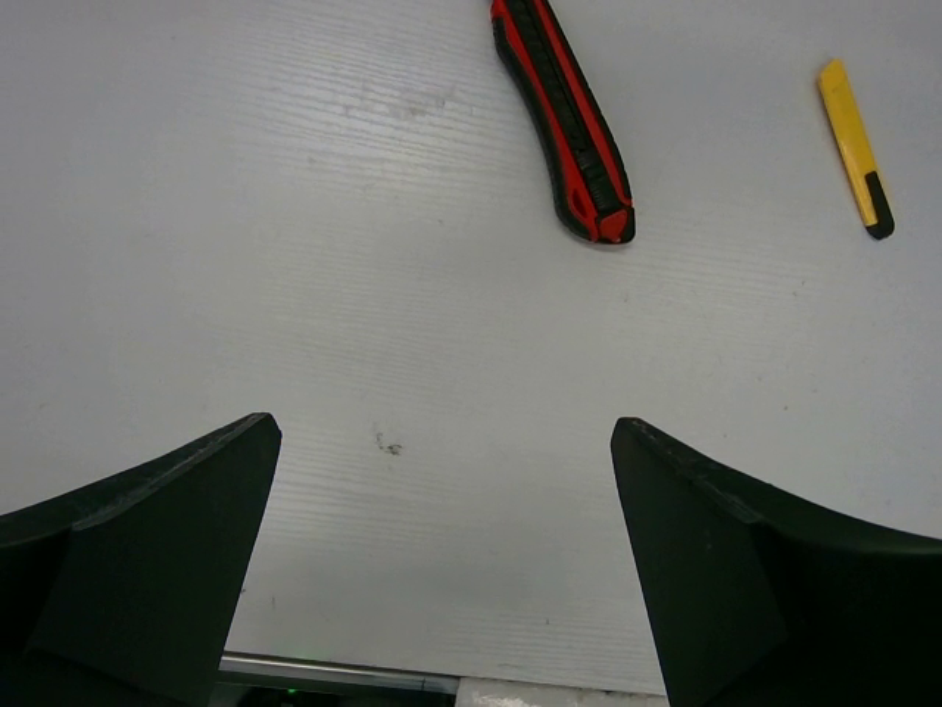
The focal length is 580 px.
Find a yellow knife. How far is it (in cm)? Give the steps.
Location: (854, 148)
Edges: (827, 64), (883, 238)
Size in pixels = sqrt((883 - 827)^2 + (238 - 64)^2) = 183 px
Real size: about 10.1 cm
Depth = focal length * real size / size in pixels = 580 * 10.1 / 183 = 32.0 cm
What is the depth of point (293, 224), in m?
0.309
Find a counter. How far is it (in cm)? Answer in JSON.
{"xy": [370, 295], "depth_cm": 31.6}
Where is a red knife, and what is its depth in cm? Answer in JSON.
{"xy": [567, 120], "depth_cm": 29.7}
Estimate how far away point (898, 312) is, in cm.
33.4
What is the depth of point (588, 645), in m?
0.352
